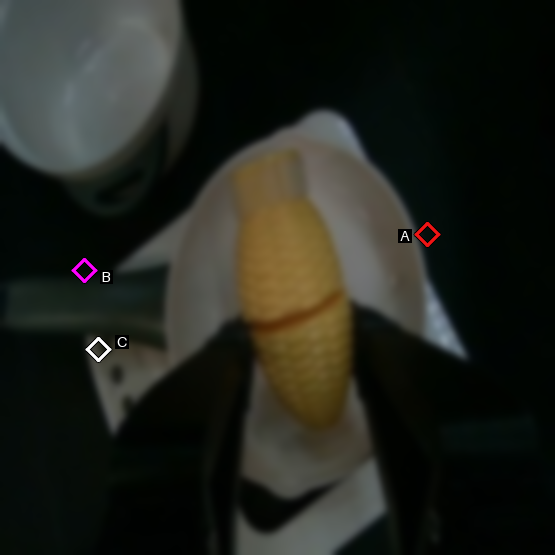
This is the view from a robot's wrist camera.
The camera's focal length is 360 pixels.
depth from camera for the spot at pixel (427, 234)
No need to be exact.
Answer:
21 cm
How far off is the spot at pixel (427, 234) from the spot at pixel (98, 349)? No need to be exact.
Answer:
20 cm
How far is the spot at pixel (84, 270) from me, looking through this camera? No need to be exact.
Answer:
23 cm
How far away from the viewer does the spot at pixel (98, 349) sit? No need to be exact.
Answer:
21 cm
